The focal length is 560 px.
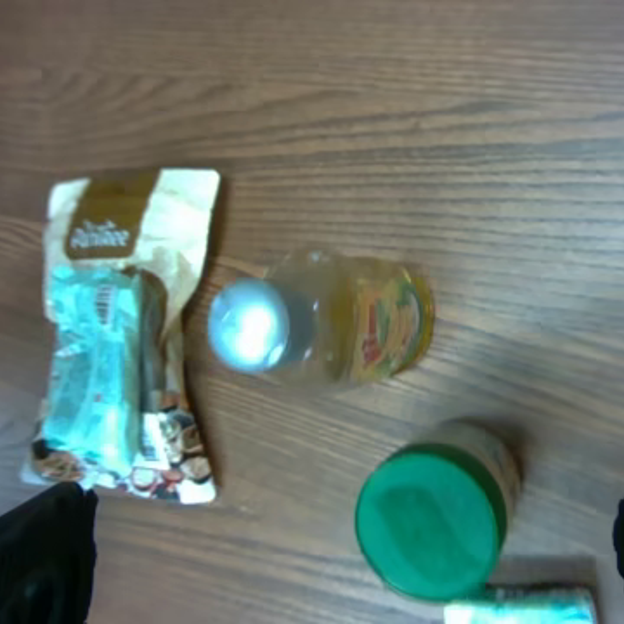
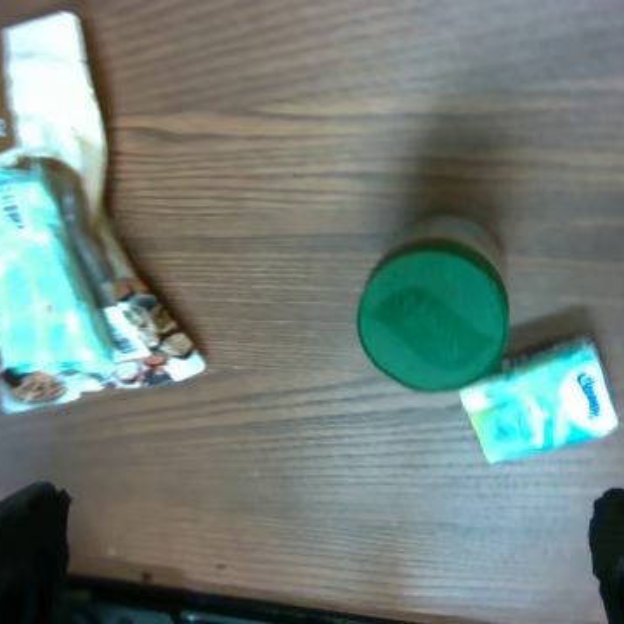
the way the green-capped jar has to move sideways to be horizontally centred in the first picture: left.
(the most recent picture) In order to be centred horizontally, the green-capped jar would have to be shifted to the left.
